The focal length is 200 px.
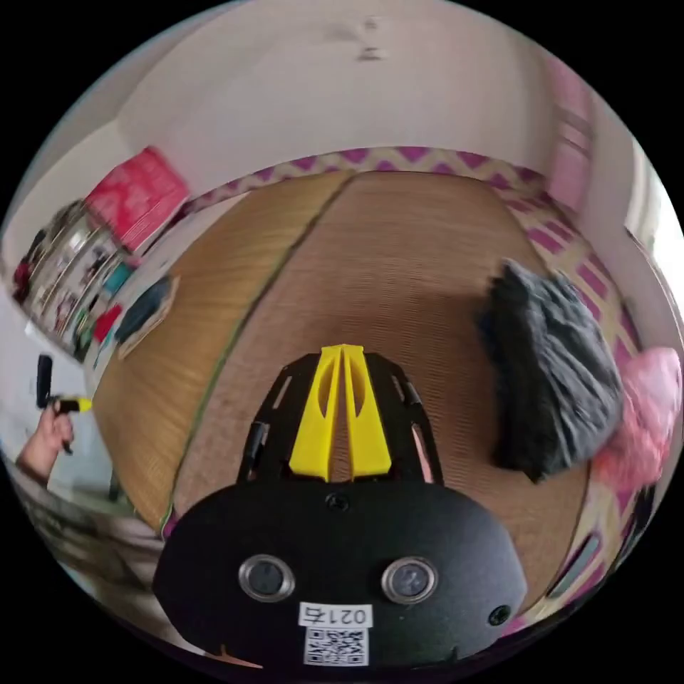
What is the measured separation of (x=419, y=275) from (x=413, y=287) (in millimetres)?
53

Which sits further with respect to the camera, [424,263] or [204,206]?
[204,206]

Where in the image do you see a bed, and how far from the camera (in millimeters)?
(399, 235), 606 millimeters

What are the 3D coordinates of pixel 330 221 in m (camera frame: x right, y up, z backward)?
(-0.062, 0.536, -0.728)

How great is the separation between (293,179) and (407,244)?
4.483 ft

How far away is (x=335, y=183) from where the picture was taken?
0.980m

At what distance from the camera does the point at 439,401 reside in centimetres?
33.9

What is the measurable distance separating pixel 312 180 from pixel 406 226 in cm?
98.6

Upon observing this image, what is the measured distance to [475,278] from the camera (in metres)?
0.462

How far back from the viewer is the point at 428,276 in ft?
1.620

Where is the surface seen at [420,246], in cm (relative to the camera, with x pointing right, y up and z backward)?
(23.4, 33.0, -56.1)

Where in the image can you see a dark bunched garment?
(552,377)

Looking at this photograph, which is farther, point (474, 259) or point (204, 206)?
point (204, 206)

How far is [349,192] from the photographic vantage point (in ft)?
2.876

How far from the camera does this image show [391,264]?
0.537 meters

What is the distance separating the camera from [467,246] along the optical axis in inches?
21.00

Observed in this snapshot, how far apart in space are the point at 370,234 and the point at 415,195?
438mm

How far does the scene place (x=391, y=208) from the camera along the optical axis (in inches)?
28.19
